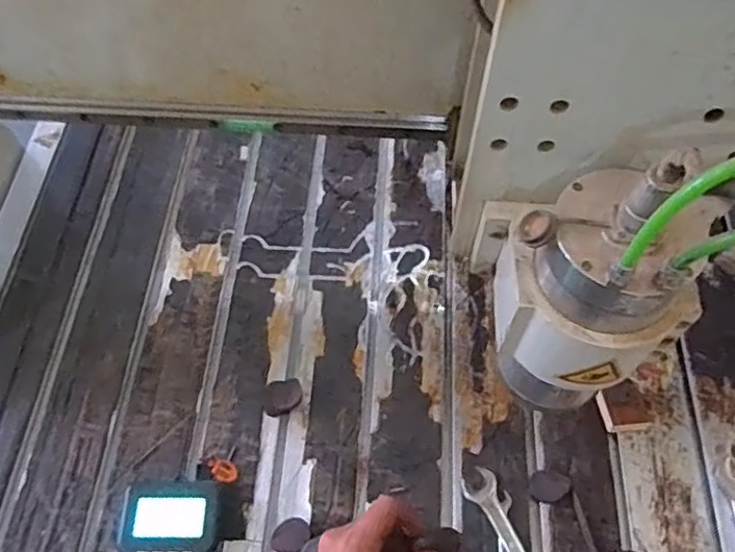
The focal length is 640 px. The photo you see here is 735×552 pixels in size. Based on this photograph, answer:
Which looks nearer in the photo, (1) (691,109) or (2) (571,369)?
(1) (691,109)

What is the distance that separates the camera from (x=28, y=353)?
81.4 cm

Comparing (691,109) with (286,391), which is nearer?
(691,109)

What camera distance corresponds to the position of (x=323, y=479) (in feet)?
2.42

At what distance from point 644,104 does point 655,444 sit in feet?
1.65

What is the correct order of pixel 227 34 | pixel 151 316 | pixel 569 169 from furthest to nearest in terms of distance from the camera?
pixel 151 316 → pixel 227 34 → pixel 569 169

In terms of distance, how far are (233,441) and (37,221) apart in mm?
448

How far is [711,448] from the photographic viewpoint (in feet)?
2.48

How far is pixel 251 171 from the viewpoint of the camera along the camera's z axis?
0.97 meters

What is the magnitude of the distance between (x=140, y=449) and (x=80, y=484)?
74 millimetres

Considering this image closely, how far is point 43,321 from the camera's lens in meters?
0.84

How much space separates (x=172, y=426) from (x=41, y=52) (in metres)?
0.43

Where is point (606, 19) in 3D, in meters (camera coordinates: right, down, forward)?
(0.132, -0.142, 0.357)

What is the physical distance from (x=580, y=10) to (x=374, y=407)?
0.54 m

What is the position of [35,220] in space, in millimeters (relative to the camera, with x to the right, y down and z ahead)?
(-476, -80, 922)

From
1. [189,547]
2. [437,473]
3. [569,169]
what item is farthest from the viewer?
[437,473]

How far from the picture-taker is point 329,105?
583 millimetres

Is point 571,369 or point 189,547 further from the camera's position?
point 189,547

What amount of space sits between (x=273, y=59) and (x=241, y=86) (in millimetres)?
44

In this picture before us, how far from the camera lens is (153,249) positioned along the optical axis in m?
0.90

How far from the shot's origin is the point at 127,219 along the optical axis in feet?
3.05

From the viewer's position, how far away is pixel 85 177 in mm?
962

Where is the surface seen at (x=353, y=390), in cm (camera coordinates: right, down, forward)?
(-1.8, 14.4, 79.6)
